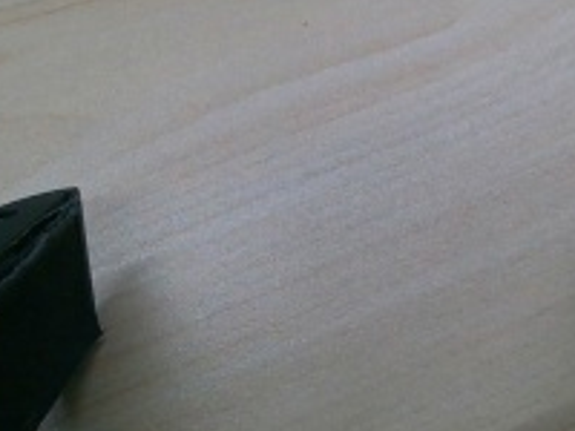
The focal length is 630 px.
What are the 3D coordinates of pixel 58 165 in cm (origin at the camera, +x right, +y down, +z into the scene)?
(-4.0, -0.9, 11.3)

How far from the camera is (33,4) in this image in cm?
12.8

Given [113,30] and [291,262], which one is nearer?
[291,262]

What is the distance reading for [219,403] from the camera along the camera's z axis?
95mm

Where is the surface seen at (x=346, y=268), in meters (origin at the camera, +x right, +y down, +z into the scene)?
(0.010, 0.008, 0.101)

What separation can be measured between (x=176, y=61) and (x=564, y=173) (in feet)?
0.243

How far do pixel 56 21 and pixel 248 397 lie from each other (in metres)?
0.083

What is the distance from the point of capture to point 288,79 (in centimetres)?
11.6

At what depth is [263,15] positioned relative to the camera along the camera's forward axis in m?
0.123

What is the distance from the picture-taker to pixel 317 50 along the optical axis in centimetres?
11.8

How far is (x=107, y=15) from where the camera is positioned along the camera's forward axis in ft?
0.413

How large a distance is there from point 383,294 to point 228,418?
0.030m

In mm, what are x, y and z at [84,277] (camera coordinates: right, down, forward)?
(-27, 8, 86)

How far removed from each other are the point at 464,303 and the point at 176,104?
62 millimetres

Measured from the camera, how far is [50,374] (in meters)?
0.080

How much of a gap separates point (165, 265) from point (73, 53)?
4.9 cm

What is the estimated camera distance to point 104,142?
114 millimetres

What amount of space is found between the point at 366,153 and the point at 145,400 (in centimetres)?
5.3

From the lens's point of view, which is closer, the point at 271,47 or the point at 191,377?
the point at 191,377

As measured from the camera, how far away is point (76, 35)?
12.4cm
